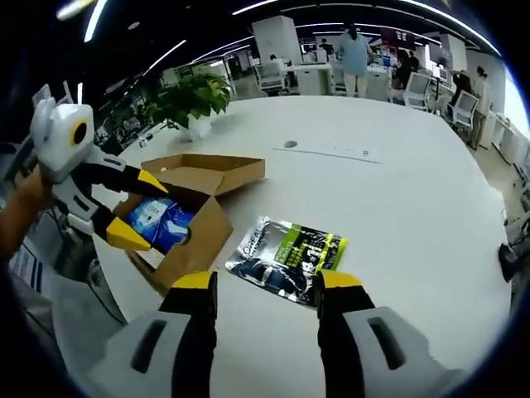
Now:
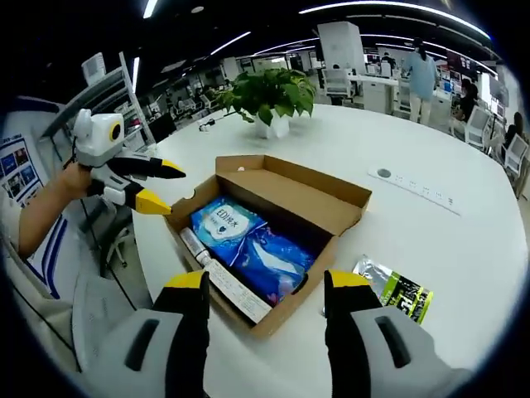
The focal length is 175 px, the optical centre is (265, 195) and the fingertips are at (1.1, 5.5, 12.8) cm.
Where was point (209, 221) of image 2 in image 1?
[142, 216]
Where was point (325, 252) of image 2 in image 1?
[203, 209]
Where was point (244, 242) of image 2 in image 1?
[160, 222]
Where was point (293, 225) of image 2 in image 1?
[199, 202]
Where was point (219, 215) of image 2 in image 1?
[148, 209]
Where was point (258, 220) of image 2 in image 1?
[171, 203]
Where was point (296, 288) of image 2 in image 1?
[185, 240]
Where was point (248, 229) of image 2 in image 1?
[164, 211]
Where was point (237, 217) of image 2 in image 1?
[159, 207]
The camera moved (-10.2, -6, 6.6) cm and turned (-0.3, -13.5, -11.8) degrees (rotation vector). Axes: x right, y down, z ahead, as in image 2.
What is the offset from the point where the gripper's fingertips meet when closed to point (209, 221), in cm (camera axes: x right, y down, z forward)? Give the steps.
In image 1: (142, 216)
Lens distortion: too large to triangulate
Depth: about 34.5 cm
Right of the camera: about -11.7 cm
Down from the camera: about 5.3 cm
Offset = (right, down, depth) - fingertips = (-11.7, 5.3, 34.5) - (1.1, 5.5, 12.8) = (-12.8, -0.2, 21.7) cm
Between the fingers? no
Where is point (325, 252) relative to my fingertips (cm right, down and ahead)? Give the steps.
In image 1: (203, 209)
Lens distortion: too large to triangulate
Depth: about 18.5 cm
Right of the camera: about 6.9 cm
Down from the camera: about 6.5 cm
Offset = (right, down, depth) - fingertips = (6.9, 6.5, 18.5) - (1.1, 5.5, 12.8) = (5.8, 1.0, 5.7) cm
Between the fingers? no
